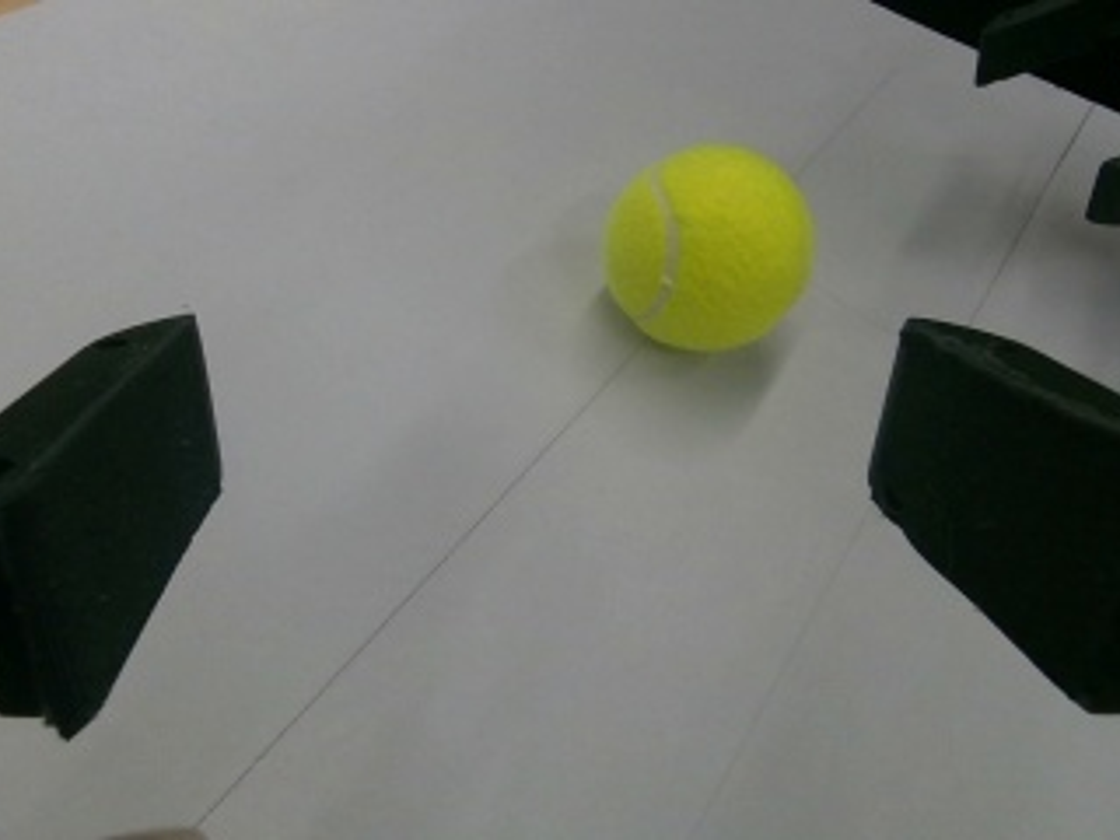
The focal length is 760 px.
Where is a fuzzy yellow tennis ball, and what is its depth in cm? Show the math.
Pixel: (712, 218)
Edges: (607, 246), (810, 246)
Span in the image = 810 − 607 = 203 px
Physical span ≈ 6.1 cm
Depth = focal length × physical span ÷ span in the image = 760 × 6.1 ÷ 203 = 22.8 cm
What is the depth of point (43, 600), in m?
0.065
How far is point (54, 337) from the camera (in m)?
0.233
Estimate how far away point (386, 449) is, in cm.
23.0
